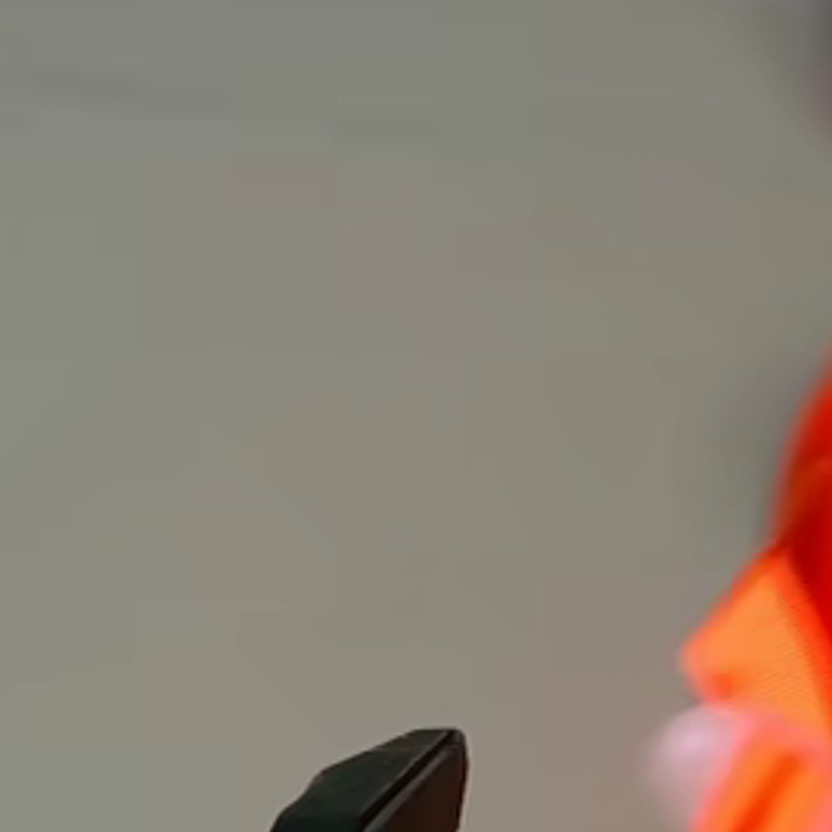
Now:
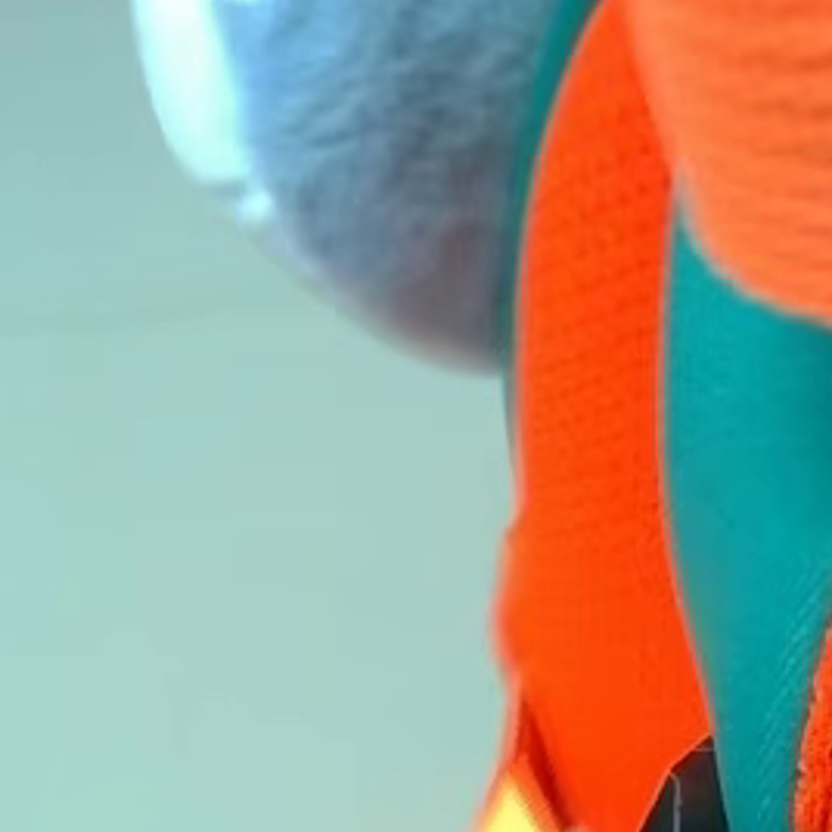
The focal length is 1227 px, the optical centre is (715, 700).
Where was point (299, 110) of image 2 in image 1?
out of view
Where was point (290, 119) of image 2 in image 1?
out of view
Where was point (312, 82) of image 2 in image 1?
out of view
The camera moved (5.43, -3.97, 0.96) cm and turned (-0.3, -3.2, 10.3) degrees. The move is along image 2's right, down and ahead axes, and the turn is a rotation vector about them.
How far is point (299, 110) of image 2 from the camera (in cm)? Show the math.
Same point in image 1: out of view, so can't triangulate
Depth ≈ 14.2 cm
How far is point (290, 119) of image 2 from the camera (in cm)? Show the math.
Same point in image 1: out of view, so can't triangulate
Depth ≈ 14.3 cm
